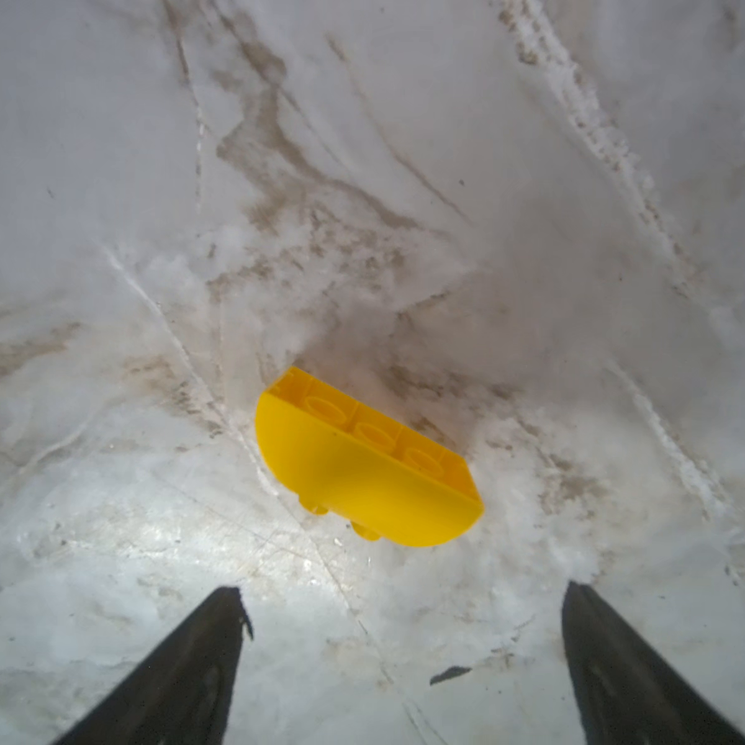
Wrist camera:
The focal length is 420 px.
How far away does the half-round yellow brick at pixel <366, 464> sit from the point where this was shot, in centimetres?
10.6 centimetres

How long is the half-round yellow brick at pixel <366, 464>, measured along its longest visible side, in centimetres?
6.2 centimetres

